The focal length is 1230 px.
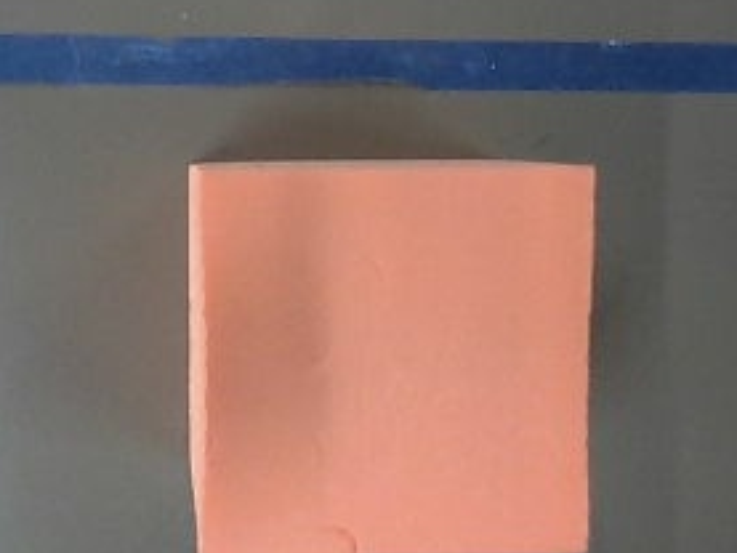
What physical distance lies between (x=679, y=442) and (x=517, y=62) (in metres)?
0.084

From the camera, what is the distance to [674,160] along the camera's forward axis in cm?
25.2

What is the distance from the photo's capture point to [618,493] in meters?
0.260

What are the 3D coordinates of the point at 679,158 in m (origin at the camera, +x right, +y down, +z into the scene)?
(0.062, -0.024, 0.252)

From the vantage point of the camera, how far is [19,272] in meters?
0.237

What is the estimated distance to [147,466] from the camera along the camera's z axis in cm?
24.6

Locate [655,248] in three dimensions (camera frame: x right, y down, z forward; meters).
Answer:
(0.058, -0.006, 0.254)

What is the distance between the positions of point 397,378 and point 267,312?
22 millimetres

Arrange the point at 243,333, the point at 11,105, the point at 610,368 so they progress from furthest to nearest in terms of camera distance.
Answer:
the point at 610,368
the point at 11,105
the point at 243,333

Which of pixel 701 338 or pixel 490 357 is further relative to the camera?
pixel 701 338

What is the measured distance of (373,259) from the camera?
7.45 inches

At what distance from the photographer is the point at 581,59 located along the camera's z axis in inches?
9.70

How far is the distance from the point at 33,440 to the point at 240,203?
8.5 centimetres

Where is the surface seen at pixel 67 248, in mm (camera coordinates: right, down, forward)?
(-59, -5, 238)

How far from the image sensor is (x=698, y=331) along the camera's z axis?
0.257 metres

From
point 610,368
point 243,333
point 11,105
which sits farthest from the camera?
point 610,368

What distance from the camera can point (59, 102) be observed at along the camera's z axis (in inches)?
9.21

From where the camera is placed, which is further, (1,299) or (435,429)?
(1,299)

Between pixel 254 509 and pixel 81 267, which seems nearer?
pixel 254 509

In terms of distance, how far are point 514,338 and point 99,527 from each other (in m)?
0.101

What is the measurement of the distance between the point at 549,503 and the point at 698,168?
3.48 inches

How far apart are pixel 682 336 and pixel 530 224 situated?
78 millimetres

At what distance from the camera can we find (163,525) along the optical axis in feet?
0.813
